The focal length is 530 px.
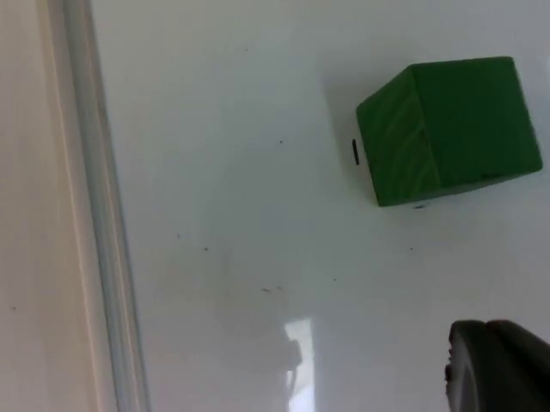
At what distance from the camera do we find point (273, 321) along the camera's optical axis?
22.4 cm

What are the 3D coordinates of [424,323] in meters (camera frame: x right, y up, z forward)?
(0.068, -0.050, 0.245)

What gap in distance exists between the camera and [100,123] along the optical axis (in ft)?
0.72

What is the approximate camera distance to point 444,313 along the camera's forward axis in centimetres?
24.9

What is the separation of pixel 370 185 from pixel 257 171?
0.182 feet

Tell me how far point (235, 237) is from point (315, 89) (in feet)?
0.27

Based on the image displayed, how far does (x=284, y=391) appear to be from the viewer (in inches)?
8.63

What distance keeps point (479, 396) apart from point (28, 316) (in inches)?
6.57

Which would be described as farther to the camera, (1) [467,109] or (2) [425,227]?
(2) [425,227]

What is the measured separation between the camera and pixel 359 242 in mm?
243

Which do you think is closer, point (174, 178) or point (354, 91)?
point (174, 178)

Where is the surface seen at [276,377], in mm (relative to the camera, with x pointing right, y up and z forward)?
(-1, -67, 219)

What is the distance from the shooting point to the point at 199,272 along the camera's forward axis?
218 mm

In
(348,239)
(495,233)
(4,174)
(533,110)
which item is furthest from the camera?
(533,110)

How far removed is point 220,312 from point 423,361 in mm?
96

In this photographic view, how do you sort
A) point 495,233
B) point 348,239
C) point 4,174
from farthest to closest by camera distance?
point 495,233
point 348,239
point 4,174

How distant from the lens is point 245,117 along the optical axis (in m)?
0.24

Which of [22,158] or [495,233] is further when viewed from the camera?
[495,233]

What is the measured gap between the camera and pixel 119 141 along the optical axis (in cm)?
21.9

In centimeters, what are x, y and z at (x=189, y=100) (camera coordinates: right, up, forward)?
(-3.9, 5.0, 23.2)

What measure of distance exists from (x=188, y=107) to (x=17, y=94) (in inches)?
2.65

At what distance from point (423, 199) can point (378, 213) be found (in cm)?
2.1

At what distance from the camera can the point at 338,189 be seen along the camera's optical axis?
24.5 centimetres
